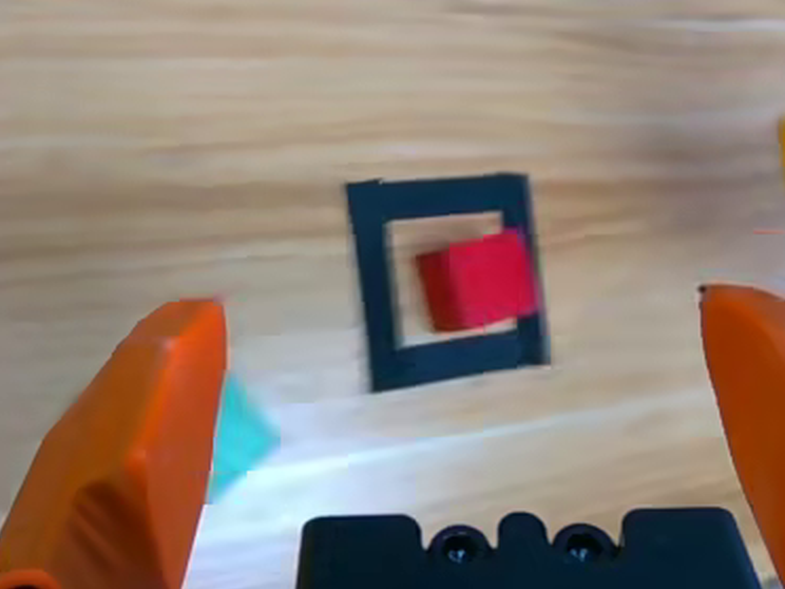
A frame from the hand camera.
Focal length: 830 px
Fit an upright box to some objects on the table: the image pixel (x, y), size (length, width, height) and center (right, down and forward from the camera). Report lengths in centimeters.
- red cube: [486, 281]; [4.6, 3.9, 4.1]; [3.7, -0.5, 40.1] cm

